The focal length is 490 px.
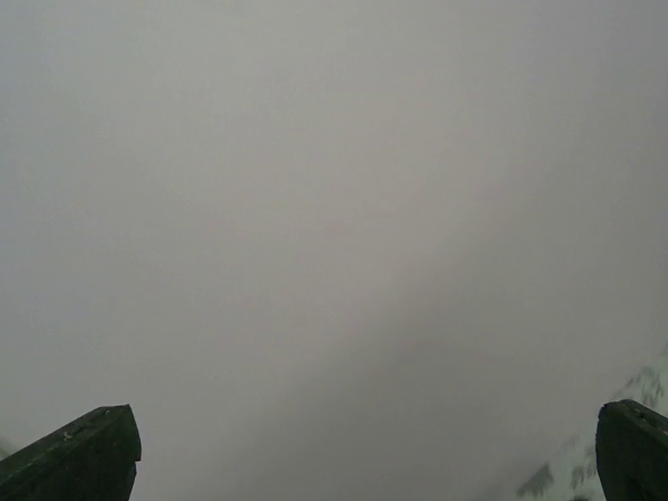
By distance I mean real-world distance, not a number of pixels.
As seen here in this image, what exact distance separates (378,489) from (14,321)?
0.43m

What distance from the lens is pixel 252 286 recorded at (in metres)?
0.50

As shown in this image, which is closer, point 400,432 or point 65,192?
point 65,192

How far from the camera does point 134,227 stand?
1.520ft

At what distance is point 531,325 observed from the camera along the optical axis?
1.898 feet

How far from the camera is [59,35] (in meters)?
0.42

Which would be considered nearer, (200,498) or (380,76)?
(380,76)

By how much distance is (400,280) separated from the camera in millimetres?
529

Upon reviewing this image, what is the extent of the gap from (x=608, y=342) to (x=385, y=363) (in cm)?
30.1

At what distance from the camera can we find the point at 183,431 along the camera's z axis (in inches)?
20.32

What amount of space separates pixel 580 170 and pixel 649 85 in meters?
0.12

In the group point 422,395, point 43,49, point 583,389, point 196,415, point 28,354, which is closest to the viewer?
point 43,49

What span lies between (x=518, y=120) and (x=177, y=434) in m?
0.49

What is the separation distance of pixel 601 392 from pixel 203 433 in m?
0.50

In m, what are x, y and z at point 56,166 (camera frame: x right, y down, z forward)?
(-0.244, -0.074, 0.440)

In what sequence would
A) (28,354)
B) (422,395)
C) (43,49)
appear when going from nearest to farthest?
1. (43,49)
2. (28,354)
3. (422,395)

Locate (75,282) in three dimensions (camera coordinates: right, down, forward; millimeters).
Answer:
(-240, 30, 464)

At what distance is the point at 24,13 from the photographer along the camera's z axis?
0.41 meters

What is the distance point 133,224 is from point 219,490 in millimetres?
303

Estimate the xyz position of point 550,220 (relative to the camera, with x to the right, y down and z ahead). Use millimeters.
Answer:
(248, -34, 550)

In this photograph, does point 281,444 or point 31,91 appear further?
point 281,444

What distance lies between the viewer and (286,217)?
0.49 m

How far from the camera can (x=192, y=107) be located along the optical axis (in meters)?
0.45
